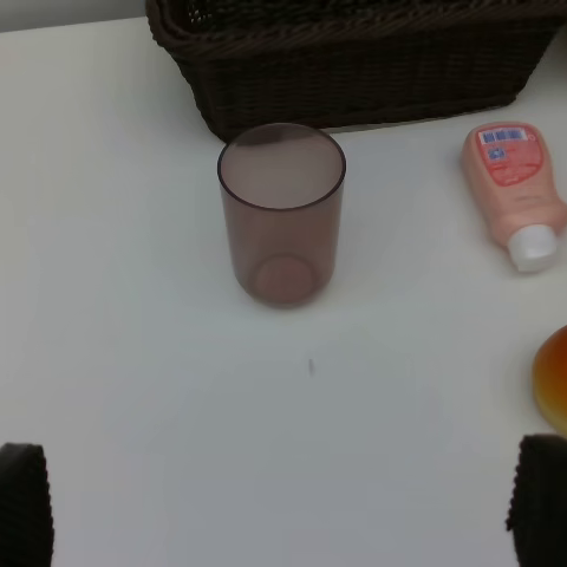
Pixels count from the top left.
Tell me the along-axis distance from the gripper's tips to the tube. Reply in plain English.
32.6 centimeters.
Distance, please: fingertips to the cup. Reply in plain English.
Something like 24.3 centimeters.
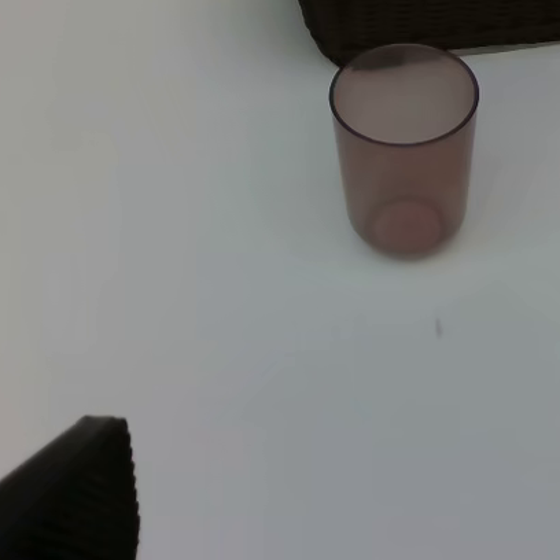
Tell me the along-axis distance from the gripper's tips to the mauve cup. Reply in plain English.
24.1 centimeters.
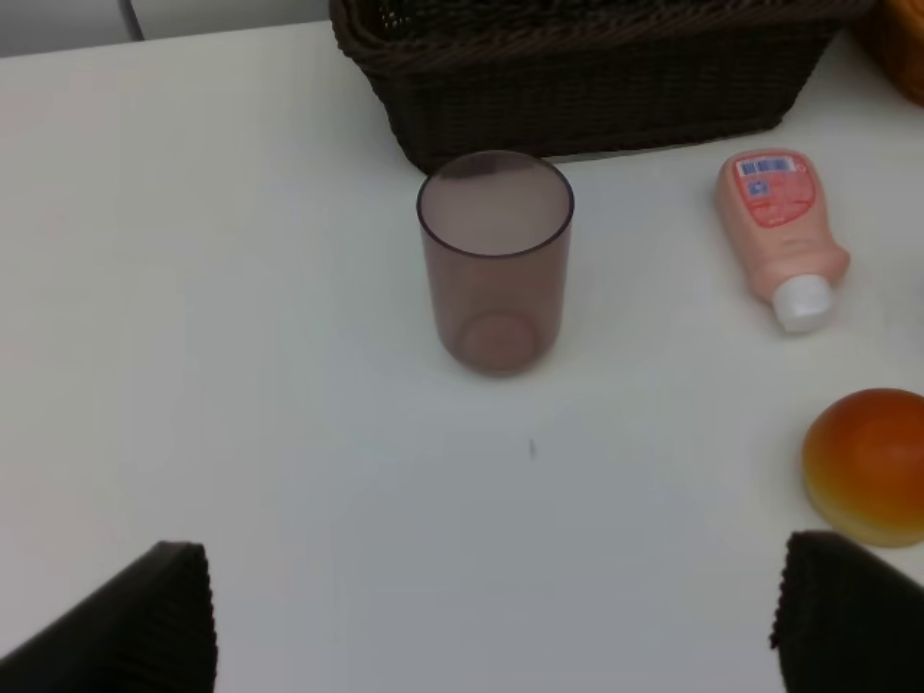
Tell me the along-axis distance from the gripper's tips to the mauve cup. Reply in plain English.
24.2 centimeters.
